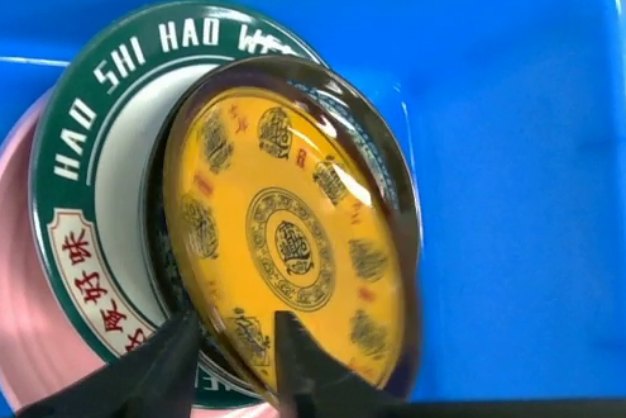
- hand lateral shift for the pink plate at <12, 310>: Left: 0.082m.
- end effector approach distance the pink plate at <12, 310>: 0.015m.
